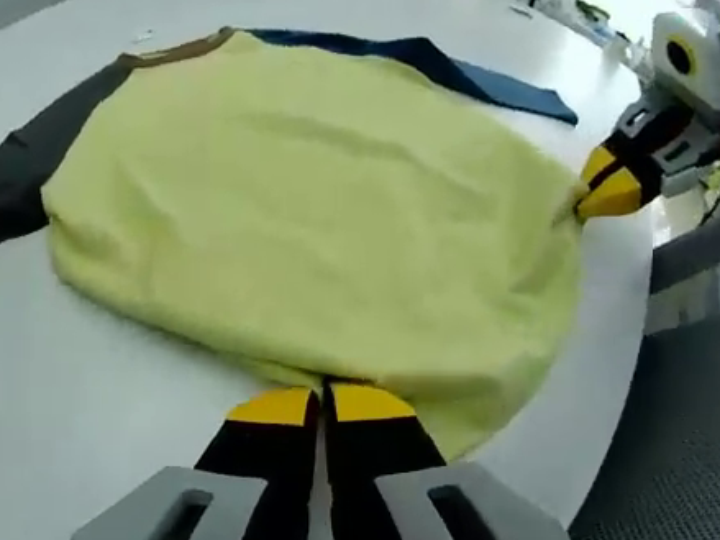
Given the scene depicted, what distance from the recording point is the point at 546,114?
34.8 cm

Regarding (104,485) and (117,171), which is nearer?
(104,485)

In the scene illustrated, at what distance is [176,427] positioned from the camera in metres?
0.115

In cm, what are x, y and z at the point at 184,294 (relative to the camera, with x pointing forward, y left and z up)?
(13.7, 7.5, -1.2)

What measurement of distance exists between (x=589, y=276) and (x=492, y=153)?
0.381 ft

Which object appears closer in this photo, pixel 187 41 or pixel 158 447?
pixel 158 447

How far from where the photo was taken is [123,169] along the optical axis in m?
0.172

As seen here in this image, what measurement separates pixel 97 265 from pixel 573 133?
47.0 cm

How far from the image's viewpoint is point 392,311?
0.503 feet

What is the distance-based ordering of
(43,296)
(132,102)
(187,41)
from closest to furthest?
(43,296) < (132,102) < (187,41)

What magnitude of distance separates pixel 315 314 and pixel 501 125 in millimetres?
257

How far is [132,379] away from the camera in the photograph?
0.389 ft

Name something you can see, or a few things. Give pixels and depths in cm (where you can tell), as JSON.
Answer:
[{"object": "brown collar", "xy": [184, 50], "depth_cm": 26.1}, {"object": "blue sleeve", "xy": [443, 74], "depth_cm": 31.2}, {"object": "round white table", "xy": [33, 378]}]

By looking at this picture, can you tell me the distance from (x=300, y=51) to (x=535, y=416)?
364 millimetres

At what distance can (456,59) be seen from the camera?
384mm

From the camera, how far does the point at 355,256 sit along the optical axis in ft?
0.554

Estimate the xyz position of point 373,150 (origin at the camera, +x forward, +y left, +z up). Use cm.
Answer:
(22.6, -1.0, 8.0)

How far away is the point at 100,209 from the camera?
0.503 ft
